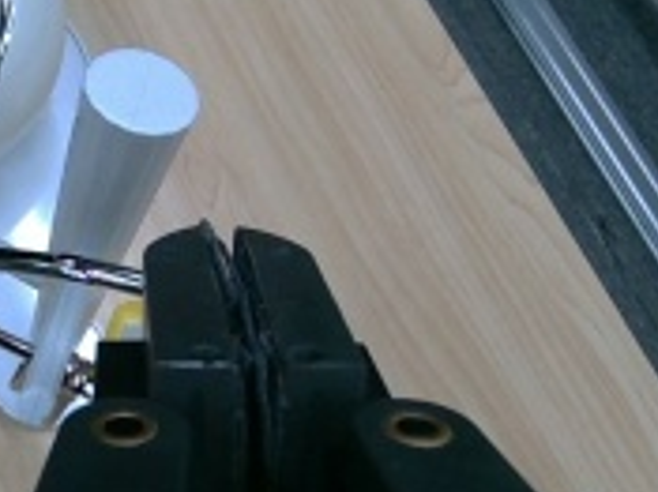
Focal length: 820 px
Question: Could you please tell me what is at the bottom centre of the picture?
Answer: It is a black two-fingered gripper with its jaws nearly closed.

Question: Between pixel (197, 377) and pixel (532, 317), which is at greater depth?
Answer: pixel (532, 317)

Question: i need the depth for pixel (231, 167)
Answer: 0.428 m

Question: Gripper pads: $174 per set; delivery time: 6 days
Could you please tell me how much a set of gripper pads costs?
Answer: A set of gripper pads costs $174.

Question: How far does the post seen at (114, 178) lie from the point of view of this shot?
Answer: 0.144 m

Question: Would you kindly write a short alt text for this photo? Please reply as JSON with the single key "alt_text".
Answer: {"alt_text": "Wrist-camera view of a black gripper above a light wood-grain surface, with shiny metallic items on the left"}

Question: Tell me the distance between the camera and pixel (362, 227).
Answer: 0.446 m

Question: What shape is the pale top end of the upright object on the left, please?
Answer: It is round, appearing as an oval from this angle.

